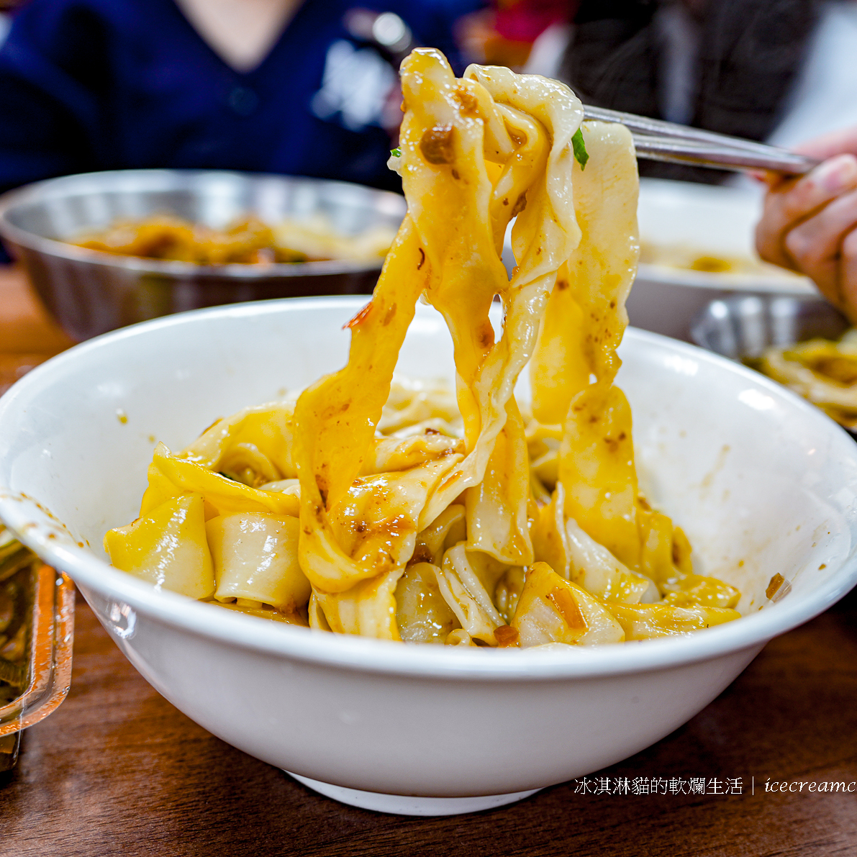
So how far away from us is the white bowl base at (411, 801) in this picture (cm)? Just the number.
21.3

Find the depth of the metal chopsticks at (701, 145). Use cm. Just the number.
26.1

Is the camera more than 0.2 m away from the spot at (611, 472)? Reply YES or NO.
YES.

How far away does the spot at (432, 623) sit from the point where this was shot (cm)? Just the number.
22.6

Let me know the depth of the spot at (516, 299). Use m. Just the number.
0.226

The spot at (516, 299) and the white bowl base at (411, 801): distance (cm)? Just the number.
11.2

